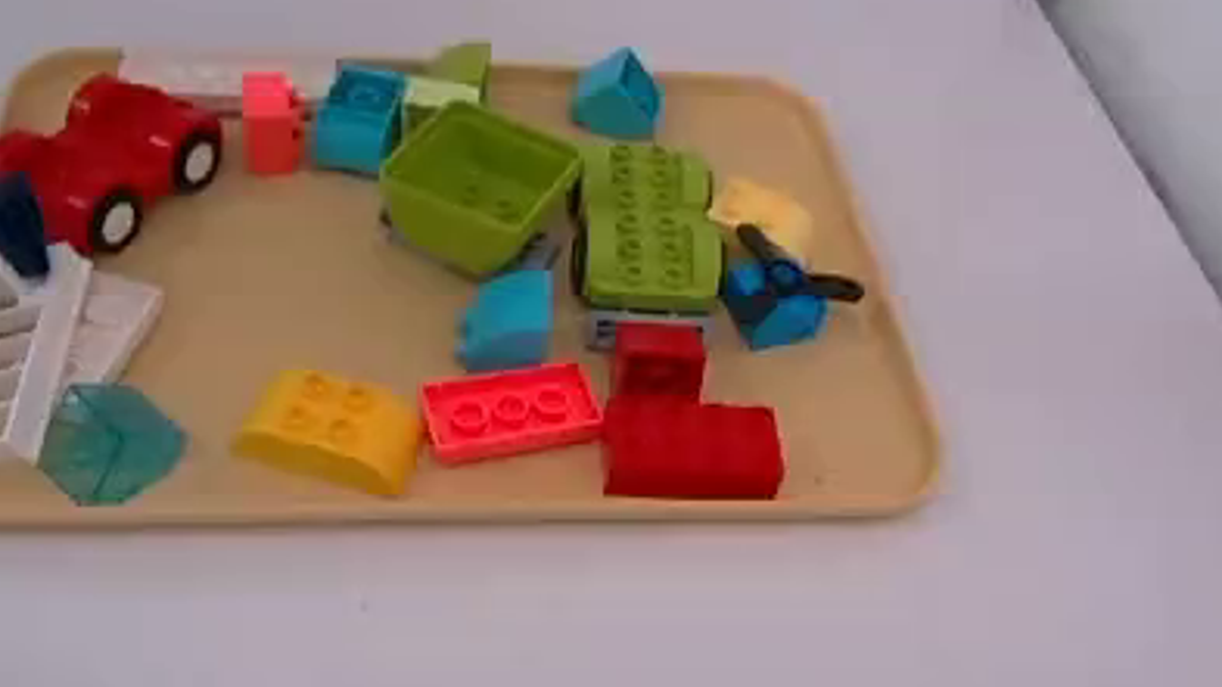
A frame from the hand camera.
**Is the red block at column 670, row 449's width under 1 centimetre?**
No

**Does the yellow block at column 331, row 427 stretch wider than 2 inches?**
No

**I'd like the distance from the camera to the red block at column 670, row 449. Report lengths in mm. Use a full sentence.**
The camera is separated from the red block at column 670, row 449 by 441 millimetres.

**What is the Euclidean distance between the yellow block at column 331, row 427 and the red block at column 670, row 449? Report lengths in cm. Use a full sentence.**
The yellow block at column 331, row 427 and the red block at column 670, row 449 are 12.0 centimetres apart.

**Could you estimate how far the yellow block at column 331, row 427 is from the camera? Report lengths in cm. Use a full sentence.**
The distance between the lens and the yellow block at column 331, row 427 is 42.5 centimetres.

